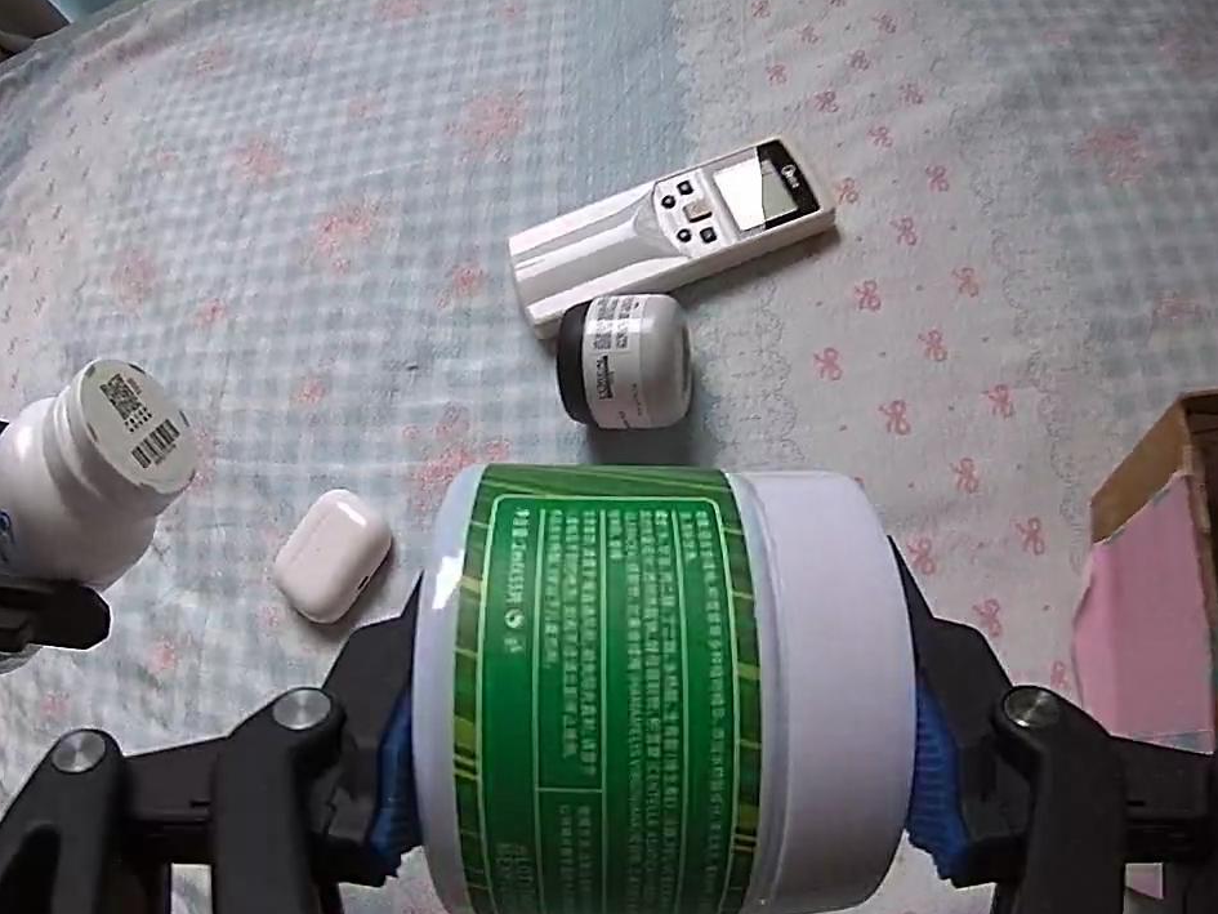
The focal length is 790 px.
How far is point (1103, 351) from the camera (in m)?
0.32
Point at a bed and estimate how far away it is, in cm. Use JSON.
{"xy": [1111, 16], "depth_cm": 41.2}
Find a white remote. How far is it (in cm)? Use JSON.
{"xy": [676, 231], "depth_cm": 36.7}
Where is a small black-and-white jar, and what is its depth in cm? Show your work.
Pixel: (624, 364)
Edge pixels: (619, 296), (626, 431)
Size in pixels = √((626 - 619)² + (431 - 296)²) = 135 px
Real size ≈ 5.4 cm
Distance = focal length × real size / size in pixels = 790 × 5.4 / 135 = 31.6 cm
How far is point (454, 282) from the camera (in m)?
0.39
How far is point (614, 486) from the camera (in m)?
0.10
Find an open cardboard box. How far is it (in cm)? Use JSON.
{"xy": [1163, 505], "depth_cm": 21.5}
